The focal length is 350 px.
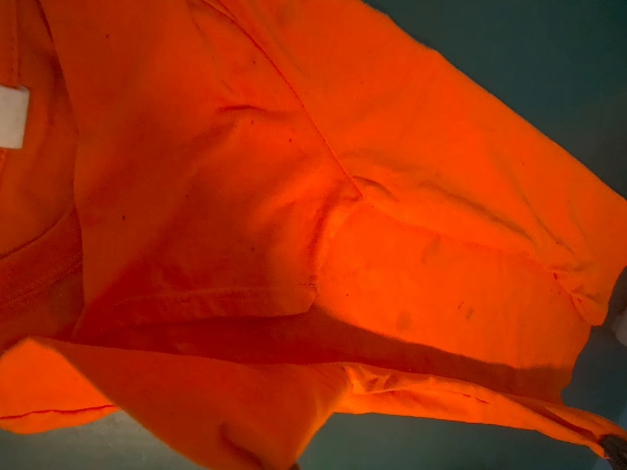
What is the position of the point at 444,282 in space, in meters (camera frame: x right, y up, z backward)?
(0.113, -0.041, -0.317)

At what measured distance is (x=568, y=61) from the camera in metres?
0.329

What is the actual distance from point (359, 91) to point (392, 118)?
3.3 centimetres

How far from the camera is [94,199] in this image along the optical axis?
0.167 m

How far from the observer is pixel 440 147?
27.8 centimetres

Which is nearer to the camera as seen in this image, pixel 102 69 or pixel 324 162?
pixel 102 69

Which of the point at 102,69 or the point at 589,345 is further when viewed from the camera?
the point at 589,345

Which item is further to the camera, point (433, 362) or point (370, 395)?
point (433, 362)

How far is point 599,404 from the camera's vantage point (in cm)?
53.6

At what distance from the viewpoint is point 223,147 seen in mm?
196

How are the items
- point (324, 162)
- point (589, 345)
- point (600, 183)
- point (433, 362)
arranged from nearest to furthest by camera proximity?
point (324, 162), point (433, 362), point (600, 183), point (589, 345)

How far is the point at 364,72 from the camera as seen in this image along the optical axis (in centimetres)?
23.3

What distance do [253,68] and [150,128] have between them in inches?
2.52

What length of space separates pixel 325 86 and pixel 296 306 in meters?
0.133

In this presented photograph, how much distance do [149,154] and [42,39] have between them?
0.203 ft

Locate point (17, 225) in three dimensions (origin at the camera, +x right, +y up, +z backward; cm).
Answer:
(-14.6, 0.4, -15.7)

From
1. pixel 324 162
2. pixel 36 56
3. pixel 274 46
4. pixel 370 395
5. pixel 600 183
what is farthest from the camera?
pixel 600 183

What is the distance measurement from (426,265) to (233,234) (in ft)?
0.565

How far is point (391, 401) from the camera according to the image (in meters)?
0.296

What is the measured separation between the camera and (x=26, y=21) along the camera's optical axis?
147mm

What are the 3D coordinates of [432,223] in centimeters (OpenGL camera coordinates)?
(9.3, 0.6, -29.1)

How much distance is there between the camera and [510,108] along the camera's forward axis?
1.014ft

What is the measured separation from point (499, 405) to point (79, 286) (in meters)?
0.374
